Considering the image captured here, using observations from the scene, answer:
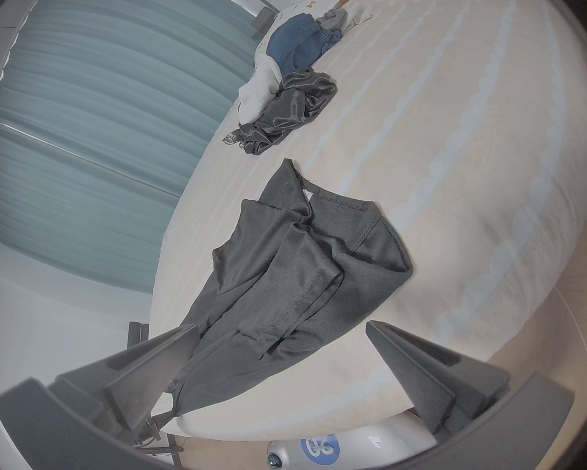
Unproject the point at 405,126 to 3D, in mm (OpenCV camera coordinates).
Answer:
(116, -108, 152)

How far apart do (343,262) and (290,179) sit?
13.9cm

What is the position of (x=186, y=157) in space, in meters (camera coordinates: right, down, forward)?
(-0.931, -0.689, 1.359)

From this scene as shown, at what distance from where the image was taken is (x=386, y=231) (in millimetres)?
133

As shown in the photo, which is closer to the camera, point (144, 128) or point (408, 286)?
point (408, 286)

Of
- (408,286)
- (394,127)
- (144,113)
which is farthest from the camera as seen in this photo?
(144,113)

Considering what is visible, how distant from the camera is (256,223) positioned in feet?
0.871

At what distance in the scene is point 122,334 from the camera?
4.722 feet

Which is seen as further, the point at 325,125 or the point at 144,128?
the point at 144,128

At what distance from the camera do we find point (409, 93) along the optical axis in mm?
154

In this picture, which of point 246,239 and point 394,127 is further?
point 246,239

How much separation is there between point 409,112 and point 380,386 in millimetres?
249

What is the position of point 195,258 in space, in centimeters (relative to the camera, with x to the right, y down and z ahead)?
(-28.0, 6.9, 46.9)

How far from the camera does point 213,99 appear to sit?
1.181m

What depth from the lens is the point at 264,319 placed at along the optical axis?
0.602 feet

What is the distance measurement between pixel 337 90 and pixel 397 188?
221 mm

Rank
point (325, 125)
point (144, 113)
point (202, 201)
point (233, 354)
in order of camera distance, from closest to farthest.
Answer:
point (233, 354)
point (325, 125)
point (202, 201)
point (144, 113)

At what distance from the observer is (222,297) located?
0.264 metres

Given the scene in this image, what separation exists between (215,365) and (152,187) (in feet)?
5.682

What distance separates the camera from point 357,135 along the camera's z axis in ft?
0.638

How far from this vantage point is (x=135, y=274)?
1.740m

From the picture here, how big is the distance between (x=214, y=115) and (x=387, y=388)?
1.762 m

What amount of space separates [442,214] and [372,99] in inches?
6.98
